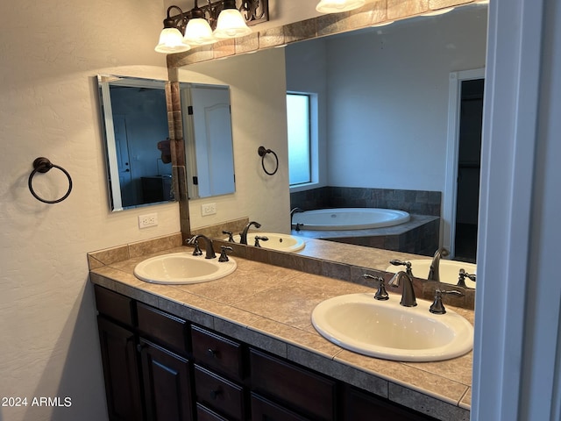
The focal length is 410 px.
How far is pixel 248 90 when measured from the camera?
2191mm

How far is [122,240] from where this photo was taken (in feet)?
7.34

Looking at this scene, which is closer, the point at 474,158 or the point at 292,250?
the point at 474,158

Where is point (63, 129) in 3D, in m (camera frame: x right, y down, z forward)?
(-1.03, -0.39, 1.96)

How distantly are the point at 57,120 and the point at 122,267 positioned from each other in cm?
78

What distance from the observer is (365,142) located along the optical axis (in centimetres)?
182

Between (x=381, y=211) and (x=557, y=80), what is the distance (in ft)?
4.42

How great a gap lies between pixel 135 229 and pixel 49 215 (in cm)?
46

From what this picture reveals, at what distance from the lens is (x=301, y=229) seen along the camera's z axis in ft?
6.64

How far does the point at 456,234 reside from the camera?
1540mm

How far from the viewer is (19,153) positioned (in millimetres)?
1830

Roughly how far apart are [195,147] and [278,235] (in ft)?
2.48

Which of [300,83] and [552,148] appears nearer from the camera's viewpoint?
[552,148]

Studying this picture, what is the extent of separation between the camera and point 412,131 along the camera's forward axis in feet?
5.45

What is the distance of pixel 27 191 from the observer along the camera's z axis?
1859 millimetres

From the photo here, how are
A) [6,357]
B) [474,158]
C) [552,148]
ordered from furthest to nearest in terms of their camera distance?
[6,357], [474,158], [552,148]

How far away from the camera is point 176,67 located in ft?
7.68

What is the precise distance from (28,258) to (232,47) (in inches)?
55.2

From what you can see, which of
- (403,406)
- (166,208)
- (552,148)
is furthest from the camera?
(166,208)

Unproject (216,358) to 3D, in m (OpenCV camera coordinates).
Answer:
(-0.24, 0.55, 1.52)

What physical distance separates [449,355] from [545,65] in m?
0.89

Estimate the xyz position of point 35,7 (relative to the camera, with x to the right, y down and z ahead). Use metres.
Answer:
(-1.10, -0.91, 1.84)
